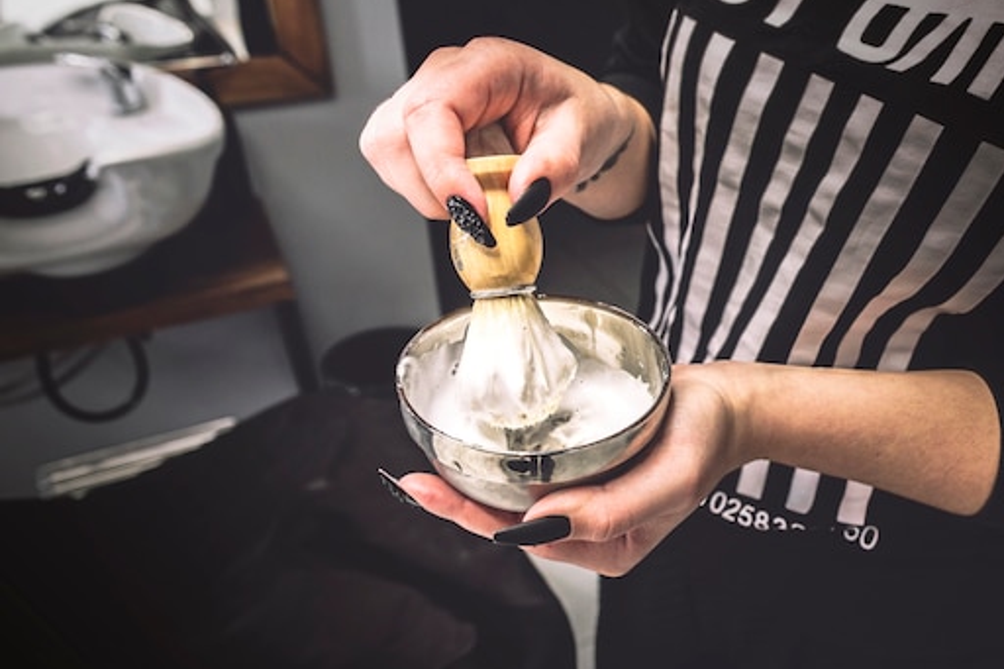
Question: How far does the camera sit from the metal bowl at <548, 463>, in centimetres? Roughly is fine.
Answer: 40 centimetres.

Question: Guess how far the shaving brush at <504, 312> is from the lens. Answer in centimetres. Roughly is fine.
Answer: 42 centimetres.

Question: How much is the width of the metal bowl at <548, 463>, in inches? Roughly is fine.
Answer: 4 inches.

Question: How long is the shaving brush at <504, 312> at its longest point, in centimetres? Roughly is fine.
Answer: 10 centimetres.

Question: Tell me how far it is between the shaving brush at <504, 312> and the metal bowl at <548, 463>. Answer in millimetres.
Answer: 60 millimetres.

